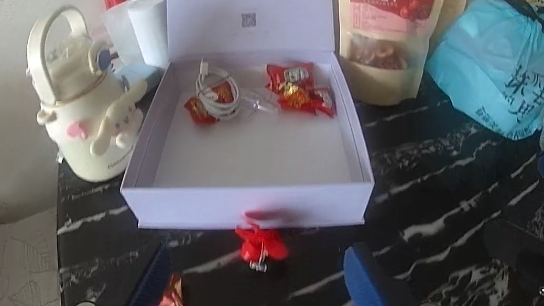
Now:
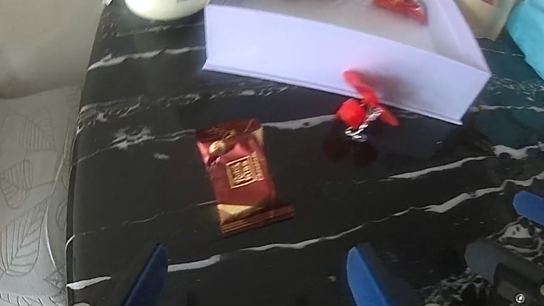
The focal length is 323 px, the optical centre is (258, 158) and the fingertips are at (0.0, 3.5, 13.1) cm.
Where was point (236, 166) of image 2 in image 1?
out of view
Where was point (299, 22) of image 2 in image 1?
[194, 192]
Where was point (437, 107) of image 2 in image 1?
[335, 219]
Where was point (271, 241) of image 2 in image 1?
out of view
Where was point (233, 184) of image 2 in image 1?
out of view
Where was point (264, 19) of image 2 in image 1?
[169, 194]
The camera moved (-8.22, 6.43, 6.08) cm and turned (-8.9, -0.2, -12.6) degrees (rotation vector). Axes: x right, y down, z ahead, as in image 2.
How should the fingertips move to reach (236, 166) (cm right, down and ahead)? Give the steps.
Match in image 1: out of view, so can't triangulate
Estimated depth ≈ 18.5 cm
Right of the camera = (x − centre x) × depth ÷ focal length = (236 − 258) × 18.5 ÷ 323 = -1.3 cm
Down from the camera = (y − centre y) × depth ÷ focal length = (166 − 158) × 18.5 ÷ 323 = 0.5 cm
Offset = (right, down, depth) − fingertips = (-1.3, 0.5, 18.5) − (0.0, 3.5, 13.1) = (-1.3, -3.0, 5.4) cm
If I closed now, would that point be between the fingertips? no
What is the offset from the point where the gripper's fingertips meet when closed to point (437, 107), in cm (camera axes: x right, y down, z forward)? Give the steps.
Match in image 1: (335, 219)
Lens distortion: too large to triangulate
Estimated depth ≈ 22.8 cm
Right of the camera ≈ 14.4 cm
Down from the camera ≈ -4.0 cm
Offset = (right, down, depth) − fingertips = (14.4, -4.0, 22.8) − (0.0, 3.5, 13.1) = (14.4, -7.5, 9.7) cm
If I closed now, would that point be between the fingertips? no
